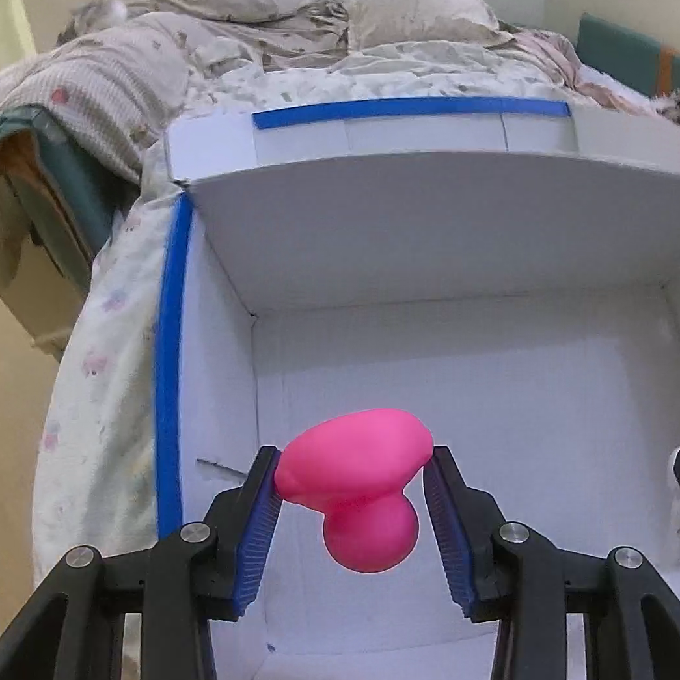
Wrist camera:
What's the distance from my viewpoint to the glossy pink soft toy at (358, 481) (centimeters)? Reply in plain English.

Looking through the camera, the glossy pink soft toy at (358, 481) is about 9 centimeters away.

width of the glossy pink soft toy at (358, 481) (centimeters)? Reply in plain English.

To grasp the glossy pink soft toy at (358, 481), the gripper must open about 3 centimeters.

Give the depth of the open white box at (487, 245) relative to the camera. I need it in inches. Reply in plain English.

The distance from the camera to the open white box at (487, 245) is 8 inches.

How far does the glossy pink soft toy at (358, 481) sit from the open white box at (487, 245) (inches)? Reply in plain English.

The distance of the open white box at (487, 245) from the glossy pink soft toy at (358, 481) is about 7 inches.

